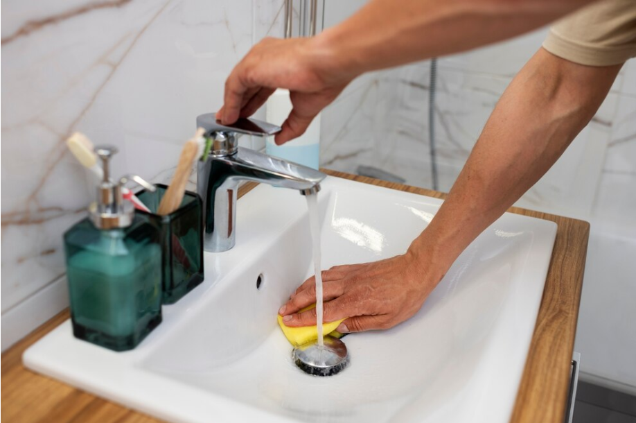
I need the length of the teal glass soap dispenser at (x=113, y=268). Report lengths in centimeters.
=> 17.0 cm
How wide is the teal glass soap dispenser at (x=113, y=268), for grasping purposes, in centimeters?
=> 7.9 cm
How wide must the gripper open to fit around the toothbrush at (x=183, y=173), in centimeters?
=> 1.2 cm
